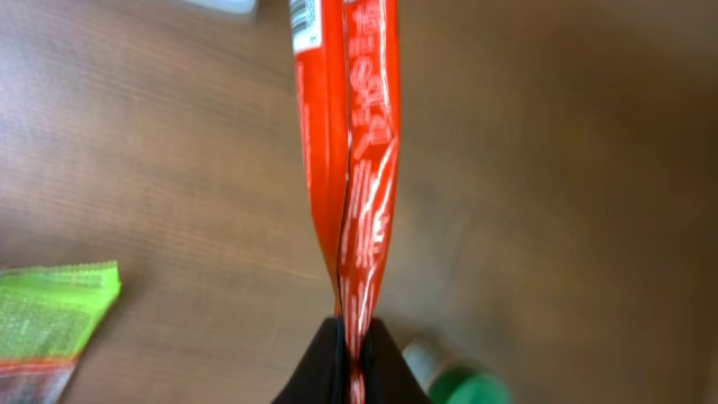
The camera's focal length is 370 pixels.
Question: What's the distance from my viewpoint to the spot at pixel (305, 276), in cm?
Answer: 31.3 cm.

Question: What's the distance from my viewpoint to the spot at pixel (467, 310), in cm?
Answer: 36.9 cm.

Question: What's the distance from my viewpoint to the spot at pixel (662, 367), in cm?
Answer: 47.2 cm.

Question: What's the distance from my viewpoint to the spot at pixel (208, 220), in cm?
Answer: 28.6 cm.

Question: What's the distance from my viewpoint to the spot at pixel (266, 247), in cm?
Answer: 30.2 cm.

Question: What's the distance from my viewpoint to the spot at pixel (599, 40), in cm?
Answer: 41.6 cm.

